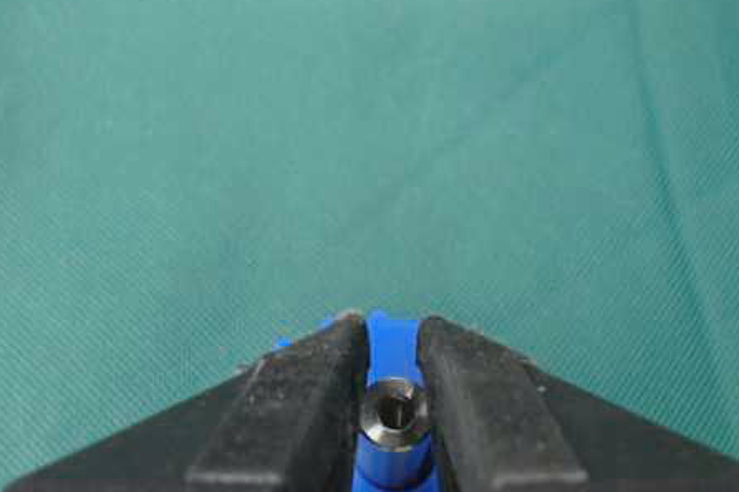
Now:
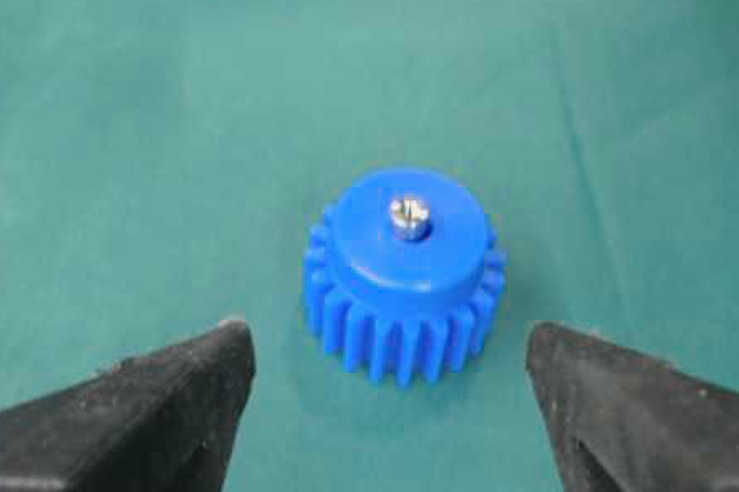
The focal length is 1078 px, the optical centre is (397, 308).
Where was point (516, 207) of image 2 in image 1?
[565, 306]
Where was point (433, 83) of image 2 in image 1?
[440, 73]
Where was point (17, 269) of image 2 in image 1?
out of view
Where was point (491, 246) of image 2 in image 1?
hidden
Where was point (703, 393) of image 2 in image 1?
on the gripper
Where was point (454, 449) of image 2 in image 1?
out of view
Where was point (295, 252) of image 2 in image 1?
hidden
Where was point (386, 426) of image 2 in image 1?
out of view
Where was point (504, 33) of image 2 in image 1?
out of view
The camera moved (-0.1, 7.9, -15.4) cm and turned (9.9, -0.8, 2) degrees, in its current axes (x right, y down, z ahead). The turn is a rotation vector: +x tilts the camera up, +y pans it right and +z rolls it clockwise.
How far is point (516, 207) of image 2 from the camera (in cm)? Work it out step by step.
Same point in image 1: (565, 306)
Lens distortion: small
Corrected for the turn = (565, 306) rotated by (-9.9, 0.8, -2) degrees = (586, 488)
Disparity in y = 488 − 207 = 281 px
Pixels from centre = 488 − 308 = 180 px
Depth = (focal length × move down − pixels from centre × move ahead) / disparity = (1078 × 7.9 − 180 × (-15.4)) / 281 = (8516.2 − (-2772)) / 281 = 11288.2 / 281 = 40.2 cm
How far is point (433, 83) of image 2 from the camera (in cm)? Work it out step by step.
Same point in image 1: (440, 73)
Lens distortion: small
Corrected for the turn = (440, 73) rotated by (-9.9, 0.8, -2) degrees = (449, 261)
Disparity in y = 261 − 83 = 178 px
Pixels from centre = 261 − 308 = -47 px
Depth = (focal length × move down − pixels from centre × move ahead) / disparity = (1078 × 7.9 − (-47) × (-15.4)) / 178 = (8516.2 − 723.8) / 178 = 7792.4 / 178 = 43.8 cm
